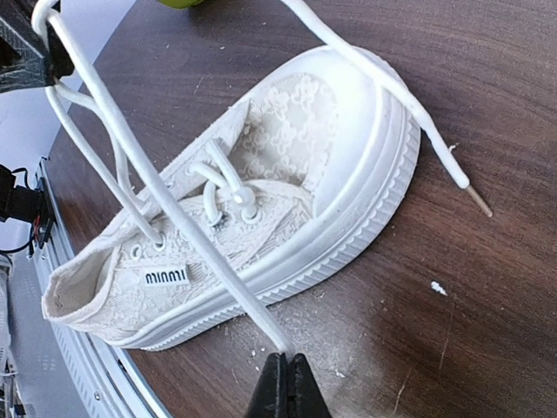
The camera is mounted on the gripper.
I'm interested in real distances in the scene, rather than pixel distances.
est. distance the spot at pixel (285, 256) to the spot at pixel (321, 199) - 28 millimetres
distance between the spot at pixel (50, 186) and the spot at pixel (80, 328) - 458 millimetres
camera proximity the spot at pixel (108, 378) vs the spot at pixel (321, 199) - the spot at pixel (321, 199)
